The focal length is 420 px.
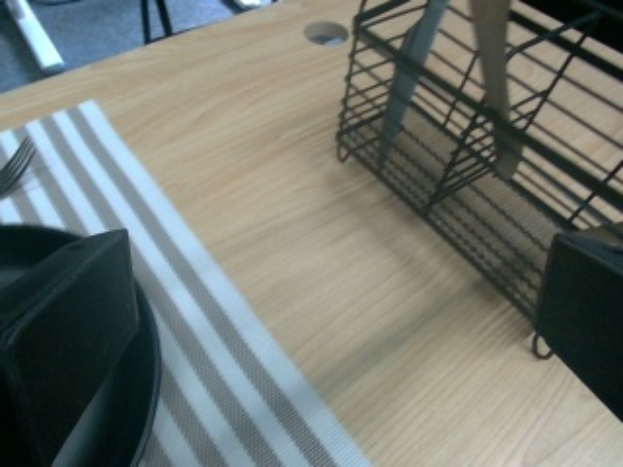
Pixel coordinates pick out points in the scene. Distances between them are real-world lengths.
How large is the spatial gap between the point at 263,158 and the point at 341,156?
0.07m

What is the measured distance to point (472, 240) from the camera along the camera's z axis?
1.022 feet

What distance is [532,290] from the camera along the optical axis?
29.1 centimetres

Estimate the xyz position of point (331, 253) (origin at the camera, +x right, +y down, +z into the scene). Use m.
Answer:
(0.014, 0.014, 0.297)

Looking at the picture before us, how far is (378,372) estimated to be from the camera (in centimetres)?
25.2

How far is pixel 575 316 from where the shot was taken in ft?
0.27

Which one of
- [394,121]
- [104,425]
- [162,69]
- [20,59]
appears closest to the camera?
[104,425]

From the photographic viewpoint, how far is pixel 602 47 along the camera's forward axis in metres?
0.47

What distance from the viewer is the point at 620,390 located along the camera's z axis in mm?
73

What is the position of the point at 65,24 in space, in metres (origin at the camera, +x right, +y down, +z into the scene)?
(-0.895, -0.761, 1.481)

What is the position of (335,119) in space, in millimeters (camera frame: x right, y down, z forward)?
(21, -102, 379)

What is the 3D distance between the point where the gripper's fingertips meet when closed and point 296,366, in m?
0.16

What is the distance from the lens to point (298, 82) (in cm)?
40.6

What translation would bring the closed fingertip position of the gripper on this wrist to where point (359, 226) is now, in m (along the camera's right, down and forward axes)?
(0.029, -0.012, 0.200)

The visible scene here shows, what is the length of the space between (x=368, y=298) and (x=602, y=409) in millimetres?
146

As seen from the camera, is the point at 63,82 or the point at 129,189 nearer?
the point at 129,189

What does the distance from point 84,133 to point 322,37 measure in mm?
262

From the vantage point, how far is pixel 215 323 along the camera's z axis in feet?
0.86

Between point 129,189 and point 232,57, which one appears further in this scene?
point 232,57

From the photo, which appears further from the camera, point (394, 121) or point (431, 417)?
point (394, 121)

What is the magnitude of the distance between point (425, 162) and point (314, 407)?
0.22m

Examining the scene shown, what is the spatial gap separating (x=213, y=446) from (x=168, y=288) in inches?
3.99

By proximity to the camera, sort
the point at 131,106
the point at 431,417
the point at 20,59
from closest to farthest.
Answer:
1. the point at 431,417
2. the point at 131,106
3. the point at 20,59

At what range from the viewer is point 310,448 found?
0.23 meters

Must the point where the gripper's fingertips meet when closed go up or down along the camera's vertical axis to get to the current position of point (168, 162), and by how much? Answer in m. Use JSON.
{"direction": "up", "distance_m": 0.064}

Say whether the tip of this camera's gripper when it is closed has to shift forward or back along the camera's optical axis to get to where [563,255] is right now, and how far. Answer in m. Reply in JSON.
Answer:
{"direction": "back", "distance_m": 0.031}
